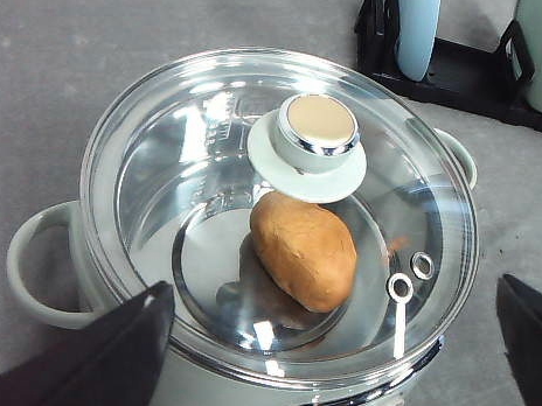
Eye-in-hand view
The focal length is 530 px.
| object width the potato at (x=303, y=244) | 8.6 centimeters |
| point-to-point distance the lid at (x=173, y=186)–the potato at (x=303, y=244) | 10.6 centimeters |
